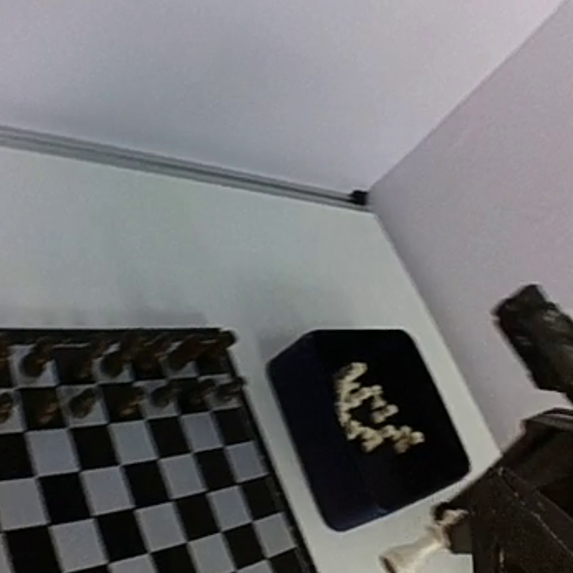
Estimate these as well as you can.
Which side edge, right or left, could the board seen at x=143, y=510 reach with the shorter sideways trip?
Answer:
Left.
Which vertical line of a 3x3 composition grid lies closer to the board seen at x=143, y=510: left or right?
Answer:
Left.
